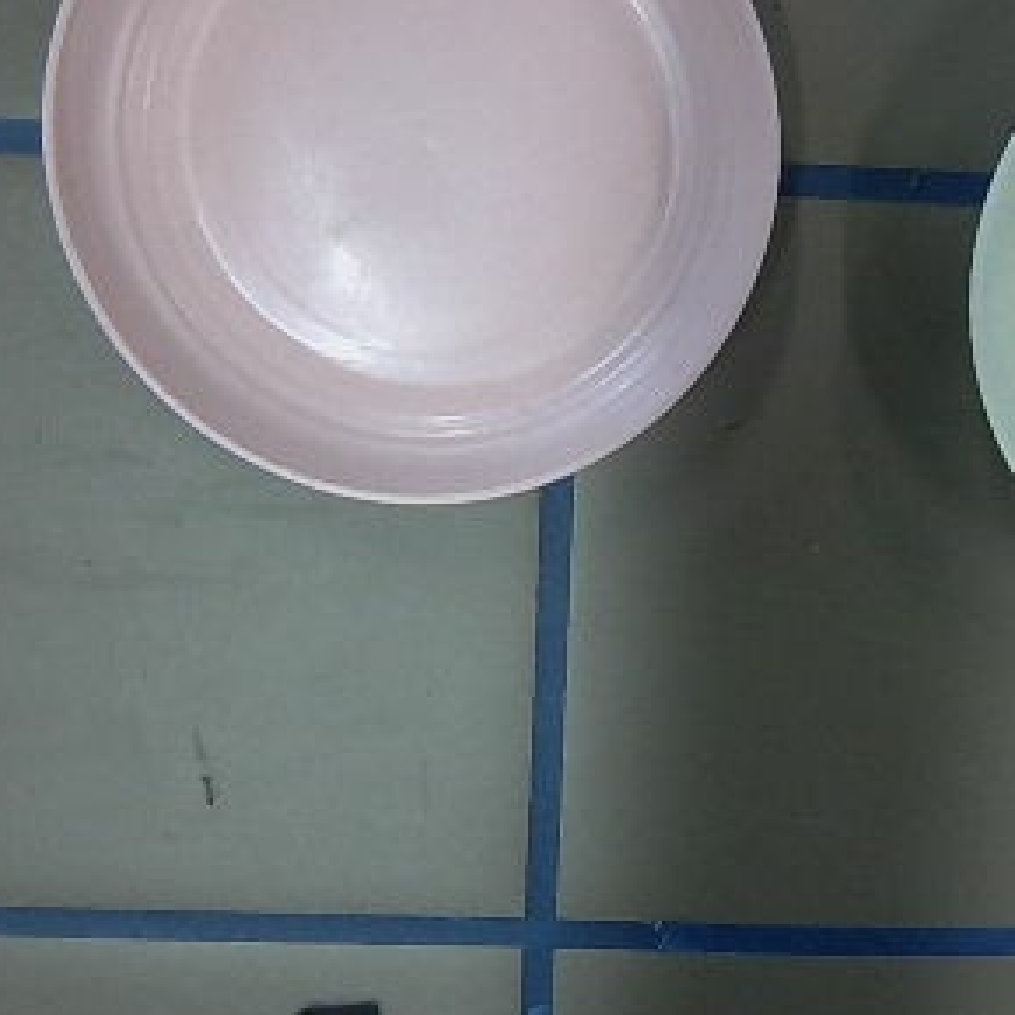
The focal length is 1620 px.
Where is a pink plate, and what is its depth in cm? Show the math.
Position in the image: (411, 145)
Opposite edges: (47, 134), (775, 134)
Size in the image = 775 − 47 = 728 px
Physical size ≈ 20.3 cm
Depth = focal length × physical size / size in the image = 1620 × 20.3 / 728 = 45.2 cm
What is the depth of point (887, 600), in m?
0.51
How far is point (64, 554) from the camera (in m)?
0.49
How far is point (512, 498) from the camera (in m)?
0.50
